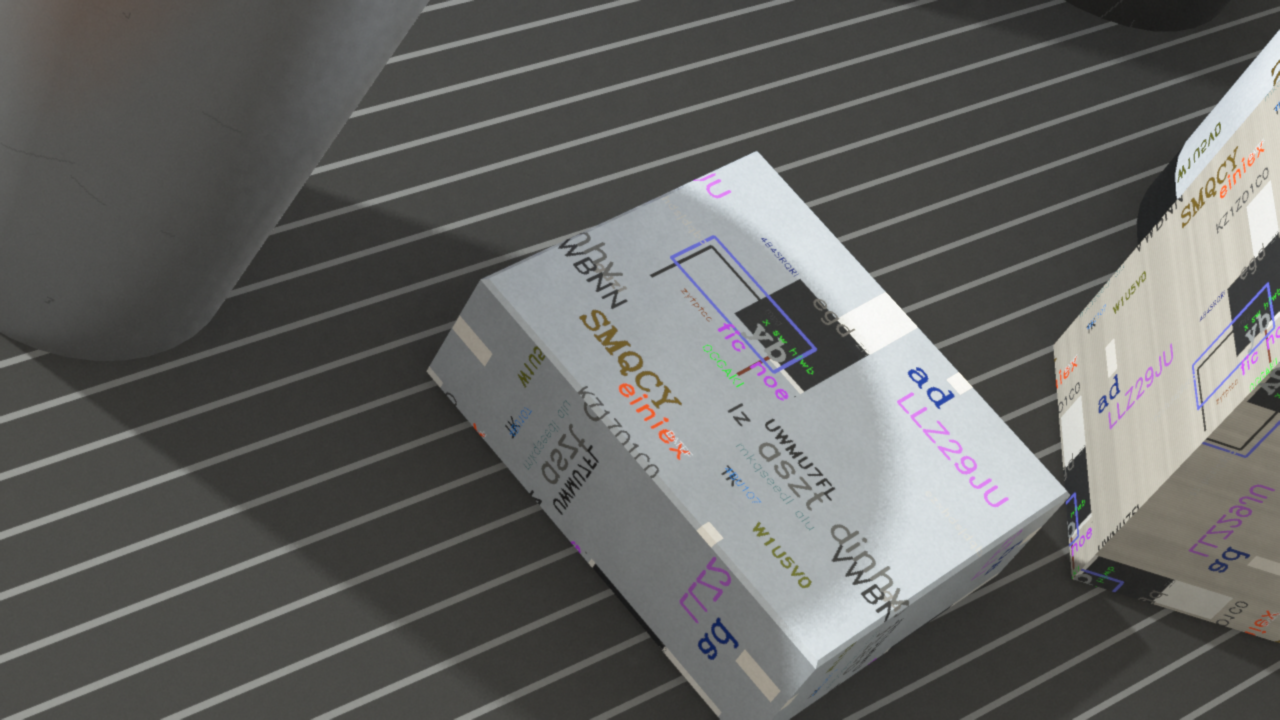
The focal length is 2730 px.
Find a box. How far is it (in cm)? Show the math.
Pixel: (744, 437)
Edges: (580, 234), (915, 631)
Span in the image = sqrt((915 - 580)^2 + (631 - 234)^2) = 519 px
Real span ≈ 8.7 cm
Distance = focal length * real span / span in the image = 2730 * 8.7 / 519 = 45.8 cm
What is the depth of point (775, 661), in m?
0.424
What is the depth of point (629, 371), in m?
0.439
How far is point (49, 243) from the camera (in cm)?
40.6
